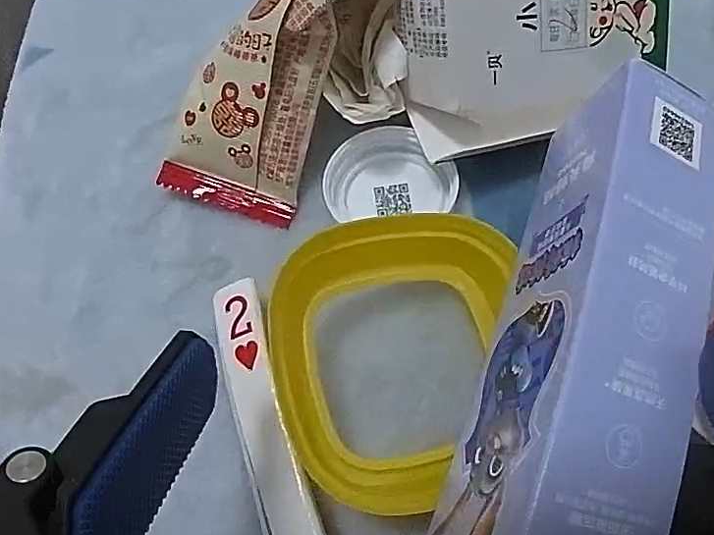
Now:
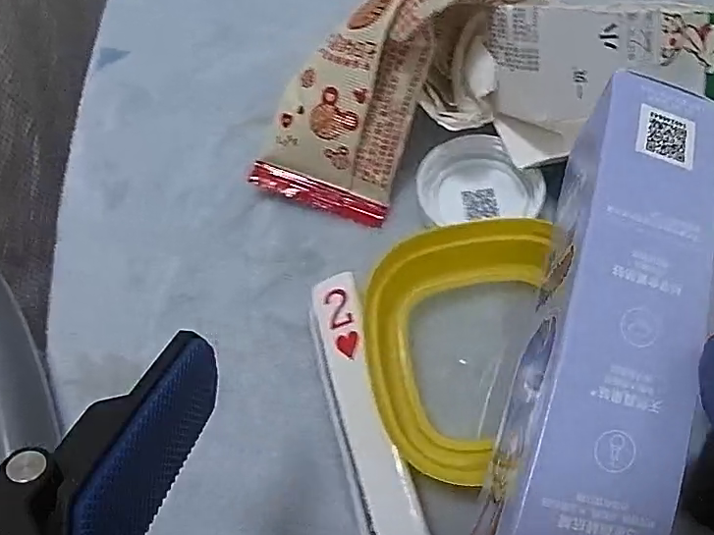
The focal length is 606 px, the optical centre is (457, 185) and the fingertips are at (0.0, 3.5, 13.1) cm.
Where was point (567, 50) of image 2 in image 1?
[479, 33]
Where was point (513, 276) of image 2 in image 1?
[429, 276]
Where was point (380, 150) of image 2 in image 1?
[283, 147]
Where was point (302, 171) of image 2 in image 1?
[208, 170]
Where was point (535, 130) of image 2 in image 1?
[450, 119]
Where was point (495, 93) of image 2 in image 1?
[405, 81]
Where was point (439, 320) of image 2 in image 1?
[349, 325]
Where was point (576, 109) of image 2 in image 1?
[493, 96]
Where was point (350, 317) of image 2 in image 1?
[249, 326]
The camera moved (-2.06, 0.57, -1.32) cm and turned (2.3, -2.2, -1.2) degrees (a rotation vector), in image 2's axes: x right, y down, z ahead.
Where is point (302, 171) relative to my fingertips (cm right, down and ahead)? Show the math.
Same point in image 1: (208, 170)
Lens distortion: too large to triangulate
Estimated depth ~ 19.8 cm
Right of the camera = (x - centre x) * depth / focal length = (302 - 457) * 19.8 / 606 = -5.1 cm
Down from the camera = (y - centre y) * depth / focal length = (171 - 185) * 19.8 / 606 = -0.5 cm
From the fingertips = (right, down, depth) - fingertips = (-5.1, -0.5, 19.8) - (0.0, 3.5, 13.1) = (-5.1, -4.0, 6.7) cm
Would closing now pinch that exact spot? no
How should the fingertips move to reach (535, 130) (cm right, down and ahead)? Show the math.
Same point in image 1: (450, 119)
Lens distortion: small
Without the rotation = (450, 119) rotated by (-2.3, 2.2, 1.2) degrees = (474, 144)
Disparity in x = 474 - 535 = -61 px
Pixels from centre = 474 - 457 = 17 px
Depth = (focal length * move right - pixels from centre * move ahead) / disparity = (606 * (-2.06) - 17 * (-1.32)) / (-61) = (-1248.36 - (-22.44)) / (-61) = -1225.92 / (-61) = 20.1 cm
Right of the camera = (x - centre x) * depth / focal length = (535 - 457) * 20.1 / 606 = 2.6 cm
Down from the camera = (y - centre y) * depth / focal length = (130 - 185) * 20.1 / 606 = -1.8 cm
From the fingertips = (right, down, depth) - fingertips = (2.6, -1.8, 20.1) - (0.0, 3.5, 13.1) = (2.6, -5.3, 7.0) cm
Would closing now pinch that exact spot? no
